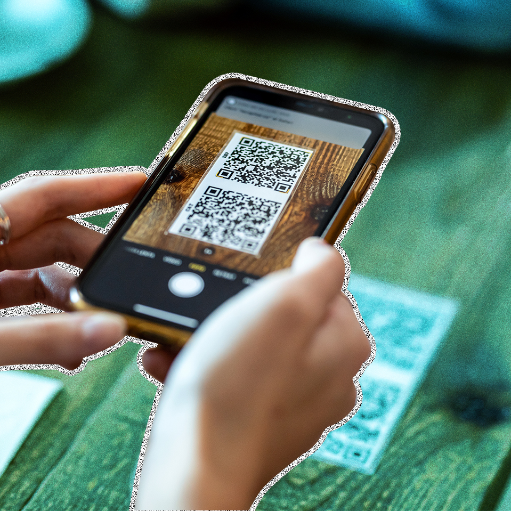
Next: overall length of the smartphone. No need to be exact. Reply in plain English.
Approximately 14 cm.

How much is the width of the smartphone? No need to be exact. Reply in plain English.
About 7 cm, judging by the image.

